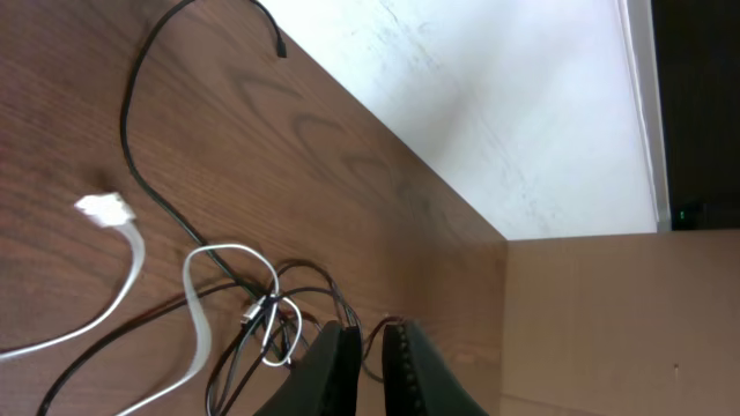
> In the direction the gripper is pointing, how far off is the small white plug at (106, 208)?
Around 20.6 centimetres forward.
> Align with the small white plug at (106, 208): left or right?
Going by the photo, left.
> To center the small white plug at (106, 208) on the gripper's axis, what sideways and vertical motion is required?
Shift 22.1 centimetres left and 6.4 centimetres down.
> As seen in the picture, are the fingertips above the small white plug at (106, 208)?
No.
